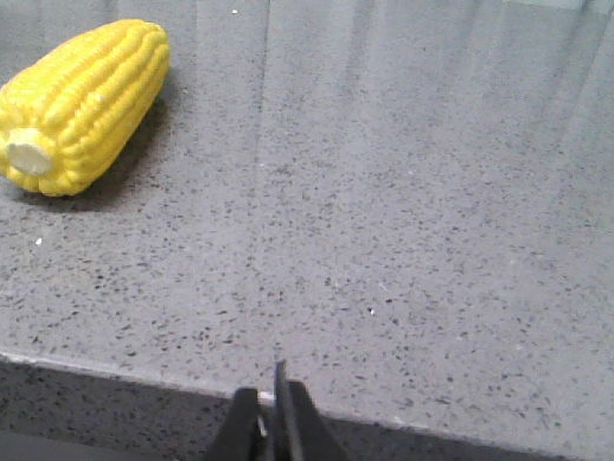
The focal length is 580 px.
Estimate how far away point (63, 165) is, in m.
0.232
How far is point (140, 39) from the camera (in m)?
0.305
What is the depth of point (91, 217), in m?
0.245
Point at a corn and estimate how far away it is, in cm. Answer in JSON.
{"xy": [65, 117], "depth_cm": 22.8}
